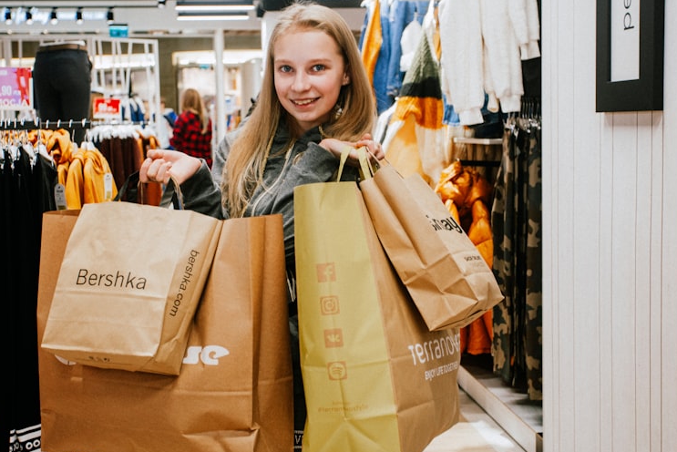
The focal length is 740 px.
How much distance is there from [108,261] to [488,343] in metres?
2.69

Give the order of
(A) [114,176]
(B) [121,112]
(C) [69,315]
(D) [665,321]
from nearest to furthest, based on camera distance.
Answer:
(C) [69,315] → (D) [665,321] → (A) [114,176] → (B) [121,112]

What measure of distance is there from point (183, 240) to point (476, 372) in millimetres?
2794

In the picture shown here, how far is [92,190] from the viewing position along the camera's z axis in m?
3.12

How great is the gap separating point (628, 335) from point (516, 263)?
3.63ft

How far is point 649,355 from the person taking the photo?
1978mm

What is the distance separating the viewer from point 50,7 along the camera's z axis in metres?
13.1

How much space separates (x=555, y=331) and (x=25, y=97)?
10.4 ft

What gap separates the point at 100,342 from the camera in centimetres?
123

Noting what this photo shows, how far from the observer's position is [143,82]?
15.3 m

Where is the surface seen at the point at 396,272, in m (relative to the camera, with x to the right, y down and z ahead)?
(0.10, 0.08, 1.31)

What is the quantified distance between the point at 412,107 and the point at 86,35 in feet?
32.6

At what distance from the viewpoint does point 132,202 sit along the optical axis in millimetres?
1456

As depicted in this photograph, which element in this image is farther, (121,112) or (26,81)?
(121,112)

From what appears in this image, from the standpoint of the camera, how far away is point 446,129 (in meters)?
3.91

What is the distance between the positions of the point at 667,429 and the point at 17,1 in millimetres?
13648

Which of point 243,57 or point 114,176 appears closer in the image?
point 114,176

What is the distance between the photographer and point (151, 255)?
127cm

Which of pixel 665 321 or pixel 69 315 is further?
pixel 665 321

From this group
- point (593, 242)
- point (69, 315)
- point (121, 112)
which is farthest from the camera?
point (121, 112)

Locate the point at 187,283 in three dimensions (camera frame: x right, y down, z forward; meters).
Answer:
(-0.26, 0.10, 1.26)

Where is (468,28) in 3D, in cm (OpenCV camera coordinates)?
(54, -81, 309)

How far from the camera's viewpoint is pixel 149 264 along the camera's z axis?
126cm
